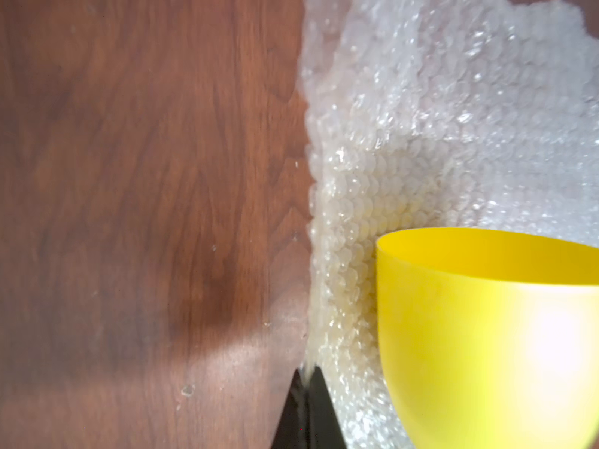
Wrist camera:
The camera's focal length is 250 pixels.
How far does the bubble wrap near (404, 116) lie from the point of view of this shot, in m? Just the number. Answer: 0.111
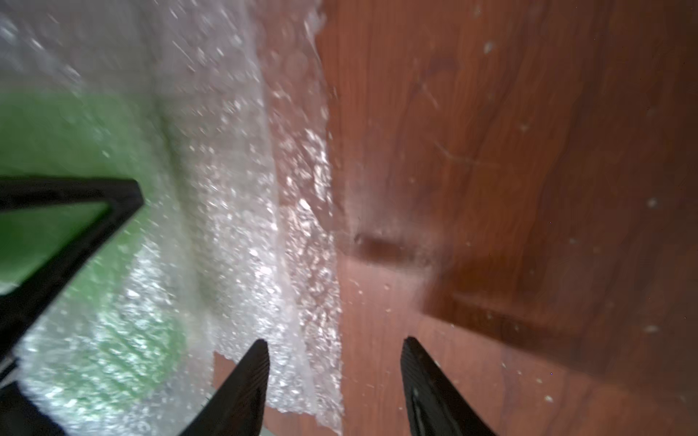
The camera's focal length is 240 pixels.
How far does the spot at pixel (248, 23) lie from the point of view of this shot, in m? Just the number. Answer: 0.090
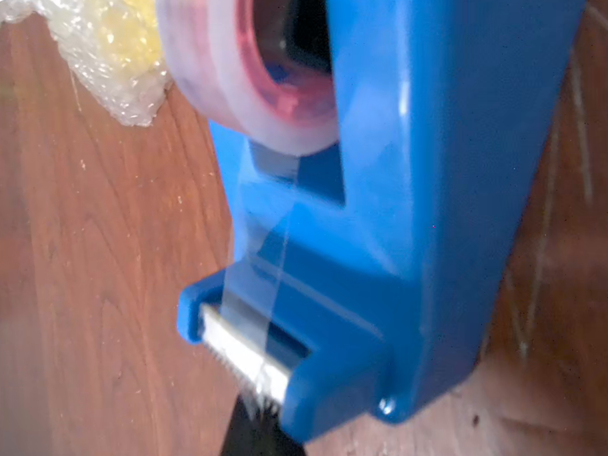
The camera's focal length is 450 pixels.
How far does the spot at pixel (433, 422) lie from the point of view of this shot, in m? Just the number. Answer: 0.109
